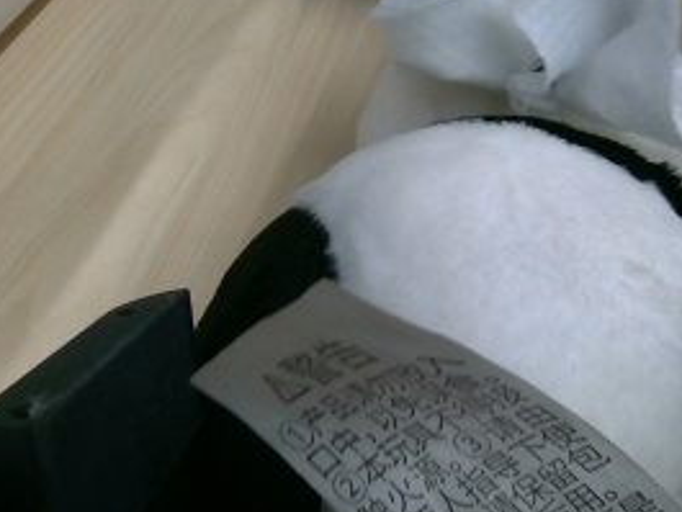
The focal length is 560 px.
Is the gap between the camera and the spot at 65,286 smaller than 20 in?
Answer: Yes.
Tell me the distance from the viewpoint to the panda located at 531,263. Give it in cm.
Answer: 11.0 cm.
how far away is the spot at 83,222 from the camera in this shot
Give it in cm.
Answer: 23.5 cm.
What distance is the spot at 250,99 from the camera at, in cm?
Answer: 26.9 cm.
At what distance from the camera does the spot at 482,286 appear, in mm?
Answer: 109 mm.
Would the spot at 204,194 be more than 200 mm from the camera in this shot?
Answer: Yes.
